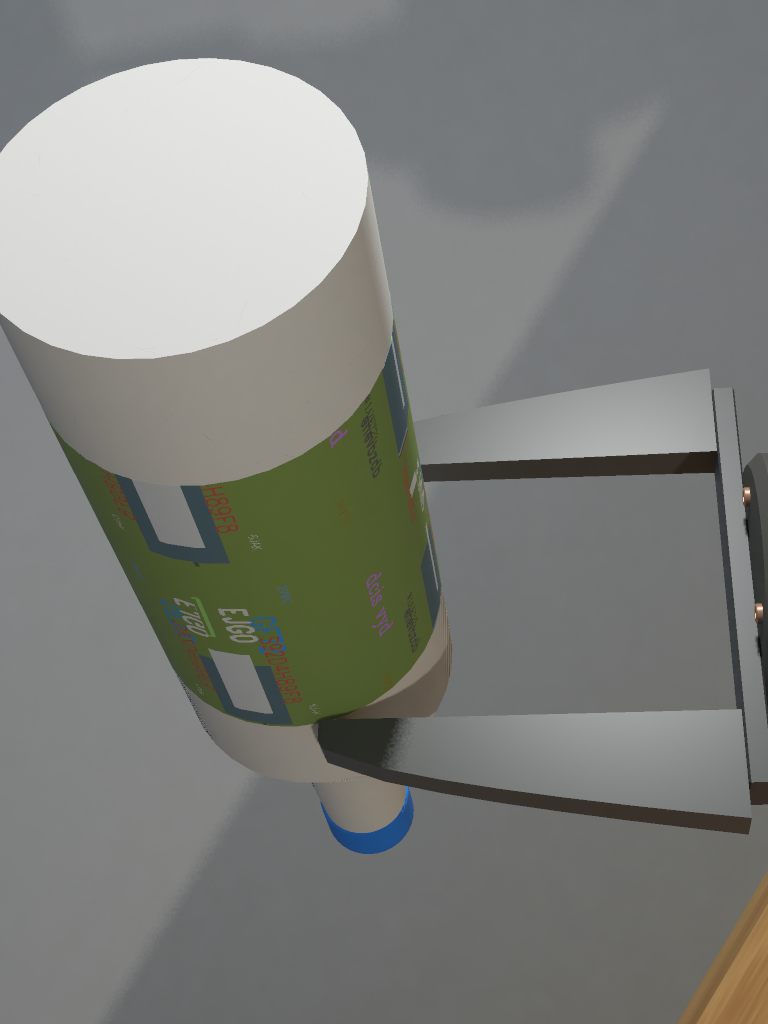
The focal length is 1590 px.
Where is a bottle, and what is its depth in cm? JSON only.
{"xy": [235, 404], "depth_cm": 29.2}
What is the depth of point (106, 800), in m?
1.590
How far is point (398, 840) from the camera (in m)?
0.540
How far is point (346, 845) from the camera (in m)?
0.540
